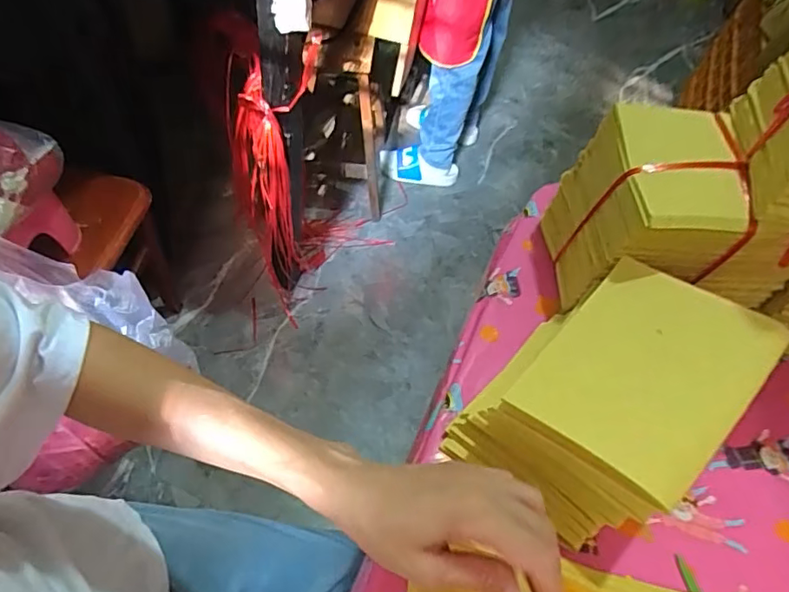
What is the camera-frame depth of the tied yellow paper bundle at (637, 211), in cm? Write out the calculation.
Opposite edges: (541, 217), (750, 217)
True span across the line of sight ≈ 18.0 cm
Apparent span = 750 - 541 = 209 px
Focal length ≈ 540 px
Distance from the camera = focal length × true span / apparent span = 540 × 18.0 / 209 = 46.5 cm
